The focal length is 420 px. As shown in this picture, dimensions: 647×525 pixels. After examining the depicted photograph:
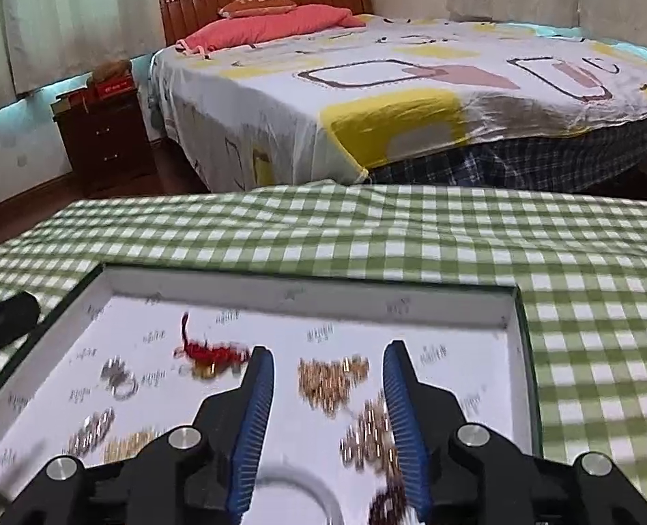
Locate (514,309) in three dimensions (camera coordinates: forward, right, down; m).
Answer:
(0.242, 0.119, 0.030)

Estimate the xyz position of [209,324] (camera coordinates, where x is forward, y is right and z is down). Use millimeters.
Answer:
(300, -84, 46)

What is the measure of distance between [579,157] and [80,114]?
2.096 m

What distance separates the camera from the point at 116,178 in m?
2.014

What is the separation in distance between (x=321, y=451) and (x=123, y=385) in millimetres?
146

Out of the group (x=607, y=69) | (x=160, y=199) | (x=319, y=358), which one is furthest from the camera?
(x=607, y=69)

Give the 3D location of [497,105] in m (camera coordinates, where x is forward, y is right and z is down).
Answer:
(0.586, 0.273, -0.247)

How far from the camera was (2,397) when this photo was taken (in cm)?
22.3

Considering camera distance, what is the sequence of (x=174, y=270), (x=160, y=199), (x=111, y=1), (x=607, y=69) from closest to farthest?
(x=174, y=270) → (x=160, y=199) → (x=607, y=69) → (x=111, y=1)

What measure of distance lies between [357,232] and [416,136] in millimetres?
253

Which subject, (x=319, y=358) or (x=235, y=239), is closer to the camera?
(x=319, y=358)

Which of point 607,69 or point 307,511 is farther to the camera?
point 607,69

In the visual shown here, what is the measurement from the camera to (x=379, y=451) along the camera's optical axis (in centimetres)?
20.3

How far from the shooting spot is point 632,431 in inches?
6.99

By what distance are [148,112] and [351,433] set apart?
7.884ft

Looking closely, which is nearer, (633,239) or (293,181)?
(633,239)

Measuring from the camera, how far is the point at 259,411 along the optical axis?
0.094 metres

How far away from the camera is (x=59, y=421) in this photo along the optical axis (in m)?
0.231

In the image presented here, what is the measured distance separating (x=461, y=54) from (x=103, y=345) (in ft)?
3.153

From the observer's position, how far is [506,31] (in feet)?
4.681

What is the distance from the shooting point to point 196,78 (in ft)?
3.597

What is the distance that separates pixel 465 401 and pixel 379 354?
6.4cm

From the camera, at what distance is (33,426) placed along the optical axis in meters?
0.227
